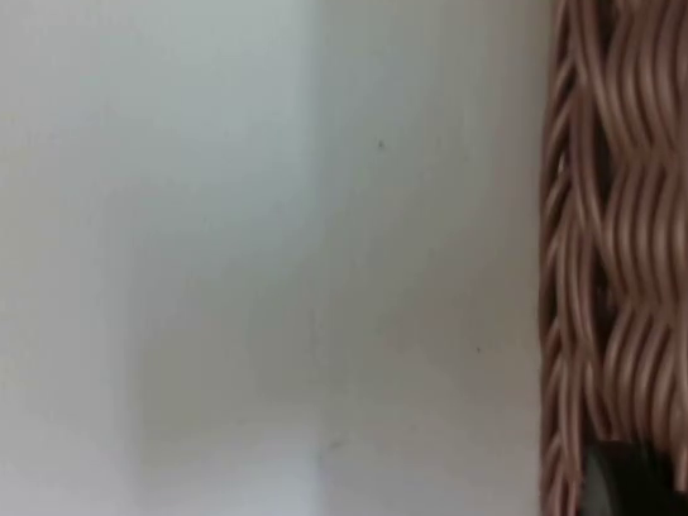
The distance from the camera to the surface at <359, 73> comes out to 139 mm.
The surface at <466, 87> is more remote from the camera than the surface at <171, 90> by 21 mm.
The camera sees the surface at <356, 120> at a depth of 139 mm.
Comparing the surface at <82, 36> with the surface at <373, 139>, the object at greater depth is the surface at <373, 139>.
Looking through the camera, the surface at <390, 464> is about 147 mm away.
